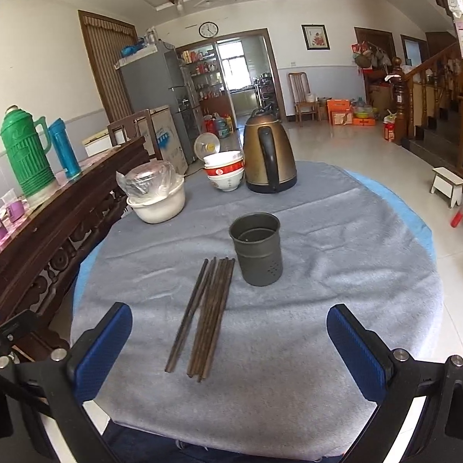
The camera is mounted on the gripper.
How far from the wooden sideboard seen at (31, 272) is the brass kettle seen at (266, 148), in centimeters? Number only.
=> 64.2
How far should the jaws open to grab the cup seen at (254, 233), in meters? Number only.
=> 0.068
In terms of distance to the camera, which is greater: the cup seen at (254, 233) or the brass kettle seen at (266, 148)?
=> brass kettle
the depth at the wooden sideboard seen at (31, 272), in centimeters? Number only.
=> 40.9
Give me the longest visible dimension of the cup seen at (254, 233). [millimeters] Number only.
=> 123
